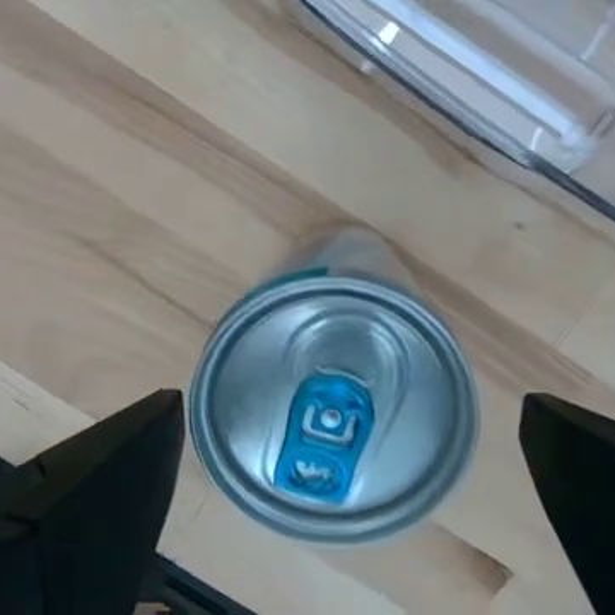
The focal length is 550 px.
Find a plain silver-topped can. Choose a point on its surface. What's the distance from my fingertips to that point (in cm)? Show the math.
Where the fingertips would meet: at (356, 405), depth ~ 10.9 cm
Plain silver-topped can: at (335, 419), depth ~ 10.0 cm
Ahead = object depth - fingertip depth = 10.0 - 10.9 = -0.9 cm
Right of the fingertips ~ -0.4 cm
Down from the fingertips ~ 0.1 cm
Straight-line distance = sqrt(ahead**2 + right**2 + down**2) = sqrt((-0.9)**2 + (-0.4)**2 + 0.1**2) = 1.0 cm
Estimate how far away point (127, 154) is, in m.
0.225
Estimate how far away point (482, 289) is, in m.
0.225
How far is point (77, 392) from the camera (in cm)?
25.1
